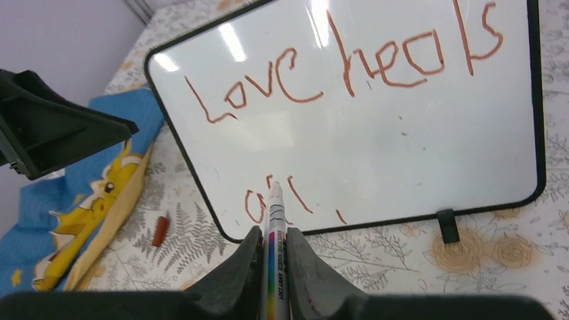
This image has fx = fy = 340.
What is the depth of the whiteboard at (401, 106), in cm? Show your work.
Physical span ≈ 30.0 cm
Endpoints: (171, 128), (541, 93)
Span in the image = √((541 - 171)² + (128 - 93)²) = 372 px
Depth = focal length × physical span / span in the image = 340 × 30.0 / 372 = 27.4 cm
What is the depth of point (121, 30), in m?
0.813
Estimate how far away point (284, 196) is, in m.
0.330
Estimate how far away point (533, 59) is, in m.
0.220
